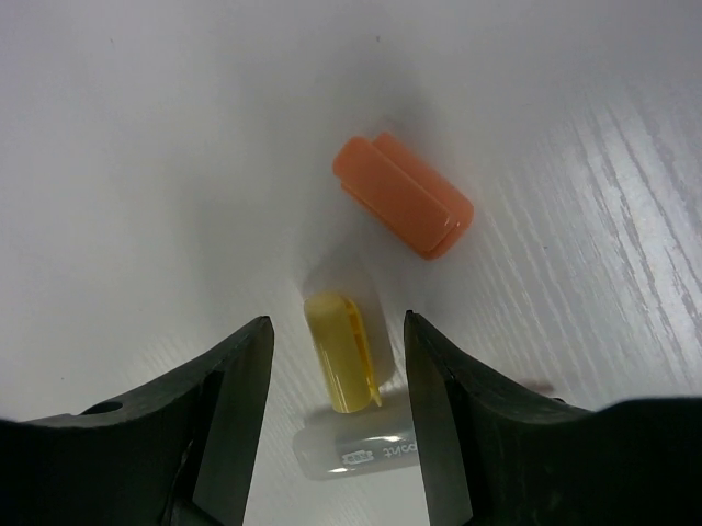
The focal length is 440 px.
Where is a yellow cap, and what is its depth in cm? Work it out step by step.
Position in the image: (335, 322)
Edges: (326, 292), (361, 409)
Apparent span = sqrt((361 - 326)^2 + (409 - 292)^2) = 122 px
Physical span ≈ 4.2 cm
Depth = focal length * physical span / apparent span = 440 * 4.2 / 122 = 15.1 cm
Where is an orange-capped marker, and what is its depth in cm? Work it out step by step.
Position in the image: (384, 175)
Edges: (346, 142), (456, 238)
Apparent span = sqrt((456 - 346)^2 + (238 - 142)^2) = 146 px
Physical span ≈ 4.4 cm
Depth = focal length * physical span / apparent span = 440 * 4.4 / 146 = 13.3 cm
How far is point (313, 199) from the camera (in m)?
0.155
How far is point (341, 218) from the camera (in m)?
0.153
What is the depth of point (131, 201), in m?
0.177
